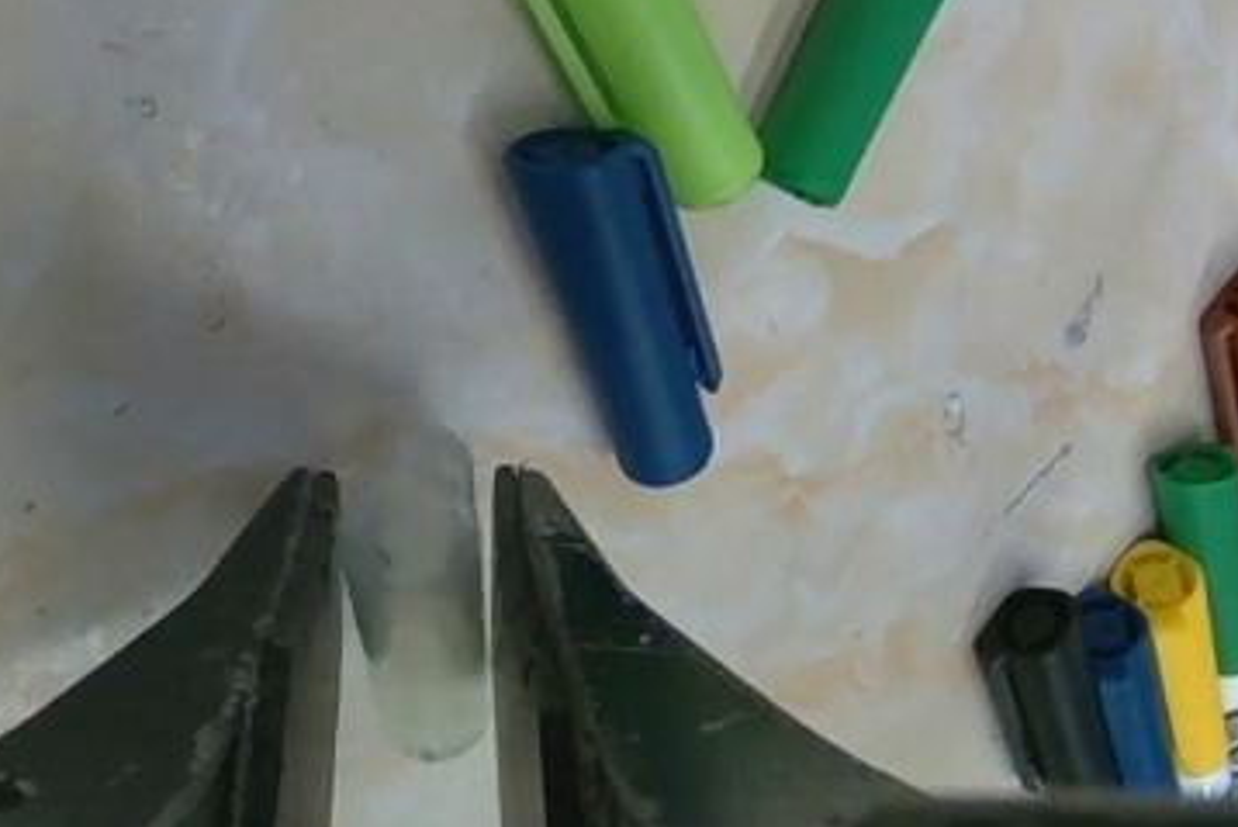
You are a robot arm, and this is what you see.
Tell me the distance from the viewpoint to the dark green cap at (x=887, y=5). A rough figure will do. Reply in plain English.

The depth of the dark green cap at (x=887, y=5) is 6 inches.

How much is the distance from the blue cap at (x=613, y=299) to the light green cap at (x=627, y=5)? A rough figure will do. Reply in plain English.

The distance from the blue cap at (x=613, y=299) to the light green cap at (x=627, y=5) is 1 inch.

